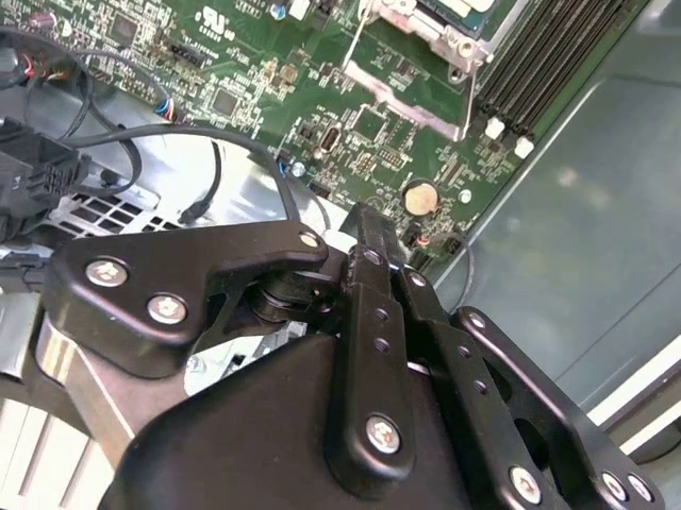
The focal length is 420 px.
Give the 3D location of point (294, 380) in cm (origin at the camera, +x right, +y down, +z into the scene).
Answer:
(-0.8, 2.2, 7.3)

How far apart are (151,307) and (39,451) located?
382mm

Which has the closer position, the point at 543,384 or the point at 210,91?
the point at 543,384

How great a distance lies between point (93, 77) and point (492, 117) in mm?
215

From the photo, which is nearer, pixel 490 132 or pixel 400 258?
pixel 400 258

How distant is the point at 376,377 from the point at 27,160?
17.2 cm

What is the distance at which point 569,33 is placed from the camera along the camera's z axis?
0.216m

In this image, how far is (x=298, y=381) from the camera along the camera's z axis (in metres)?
0.073

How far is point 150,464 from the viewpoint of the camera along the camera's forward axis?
0.050 metres

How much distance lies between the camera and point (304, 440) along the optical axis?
2.48 inches

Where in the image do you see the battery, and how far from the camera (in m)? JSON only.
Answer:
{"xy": [424, 197], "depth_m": 0.251}

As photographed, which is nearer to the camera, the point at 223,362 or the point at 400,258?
the point at 400,258

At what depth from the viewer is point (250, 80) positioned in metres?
0.225

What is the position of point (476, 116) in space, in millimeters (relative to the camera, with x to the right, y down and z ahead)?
(71, -71, 218)

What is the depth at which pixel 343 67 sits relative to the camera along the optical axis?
0.223 m

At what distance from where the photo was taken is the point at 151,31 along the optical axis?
0.699 ft

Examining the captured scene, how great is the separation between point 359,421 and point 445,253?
0.224 metres

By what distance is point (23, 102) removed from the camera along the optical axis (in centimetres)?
21.5
